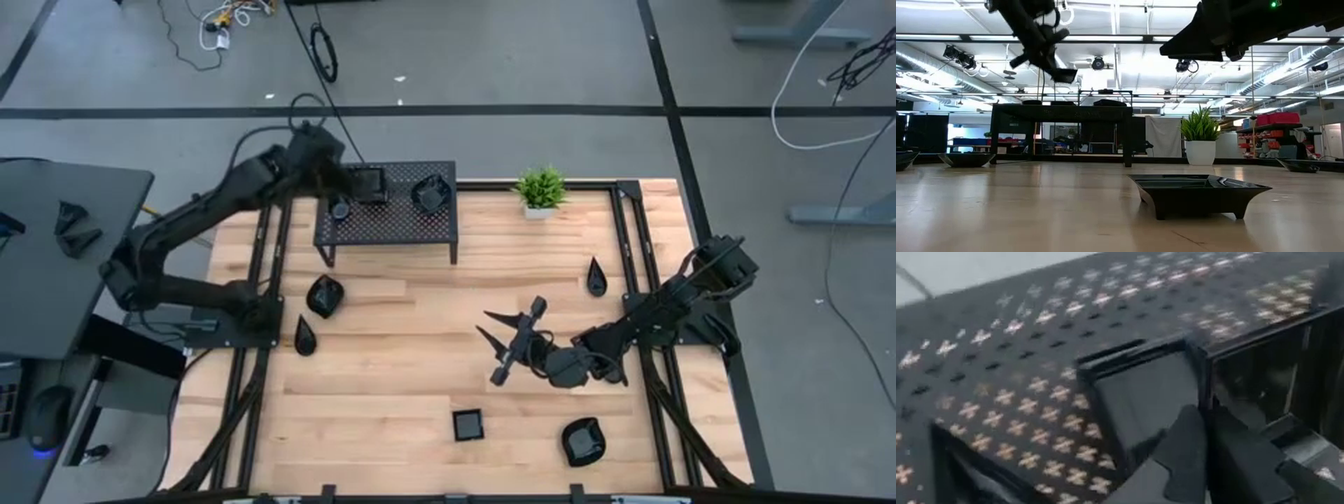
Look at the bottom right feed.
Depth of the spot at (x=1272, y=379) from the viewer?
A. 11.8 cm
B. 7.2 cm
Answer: A
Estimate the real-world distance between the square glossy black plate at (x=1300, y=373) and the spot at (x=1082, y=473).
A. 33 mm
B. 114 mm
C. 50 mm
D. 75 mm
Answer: B
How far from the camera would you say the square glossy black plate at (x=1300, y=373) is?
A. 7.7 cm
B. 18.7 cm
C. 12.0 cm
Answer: C
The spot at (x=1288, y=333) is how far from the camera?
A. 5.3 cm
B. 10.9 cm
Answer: B
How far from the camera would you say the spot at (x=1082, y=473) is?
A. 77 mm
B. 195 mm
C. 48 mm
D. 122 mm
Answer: B
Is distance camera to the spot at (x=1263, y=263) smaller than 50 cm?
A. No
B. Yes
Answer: B
